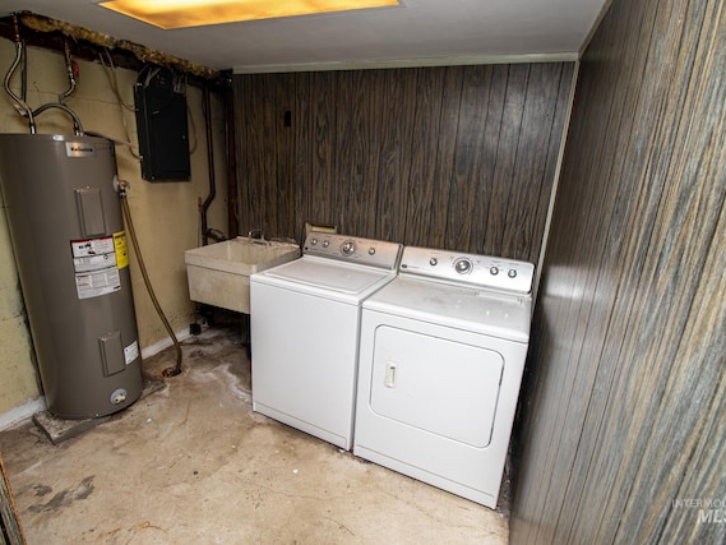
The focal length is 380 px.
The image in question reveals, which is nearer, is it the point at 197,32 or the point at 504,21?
the point at 504,21

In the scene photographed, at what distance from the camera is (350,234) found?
2.61 meters

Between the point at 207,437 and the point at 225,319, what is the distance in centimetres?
149

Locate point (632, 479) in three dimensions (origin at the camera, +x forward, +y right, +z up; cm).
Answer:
(56, 39, -30)

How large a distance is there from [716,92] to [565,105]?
1708 mm

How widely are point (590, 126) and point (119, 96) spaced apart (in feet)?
8.74

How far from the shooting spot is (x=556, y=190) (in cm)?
202

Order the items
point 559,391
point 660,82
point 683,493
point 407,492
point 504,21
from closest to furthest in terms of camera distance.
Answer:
point 683,493, point 660,82, point 559,391, point 504,21, point 407,492

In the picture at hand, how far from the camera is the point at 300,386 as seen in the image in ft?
6.98

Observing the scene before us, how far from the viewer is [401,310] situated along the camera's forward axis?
181cm

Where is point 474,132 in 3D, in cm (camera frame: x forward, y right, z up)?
(216, 63, 80)

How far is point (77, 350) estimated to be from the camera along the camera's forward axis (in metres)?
2.01

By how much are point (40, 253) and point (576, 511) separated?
2.39m

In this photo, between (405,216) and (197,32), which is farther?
(405,216)

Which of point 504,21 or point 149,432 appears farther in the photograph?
point 149,432

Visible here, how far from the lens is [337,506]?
176cm

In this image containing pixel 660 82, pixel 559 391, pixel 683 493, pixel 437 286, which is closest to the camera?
pixel 683 493

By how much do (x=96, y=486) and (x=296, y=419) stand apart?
0.99m

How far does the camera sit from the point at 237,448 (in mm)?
2063

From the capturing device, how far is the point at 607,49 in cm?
120

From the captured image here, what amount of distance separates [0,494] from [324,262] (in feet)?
6.75

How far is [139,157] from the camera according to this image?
2576 mm

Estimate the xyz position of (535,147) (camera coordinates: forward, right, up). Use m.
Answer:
(2.06, 0.93, 0.68)
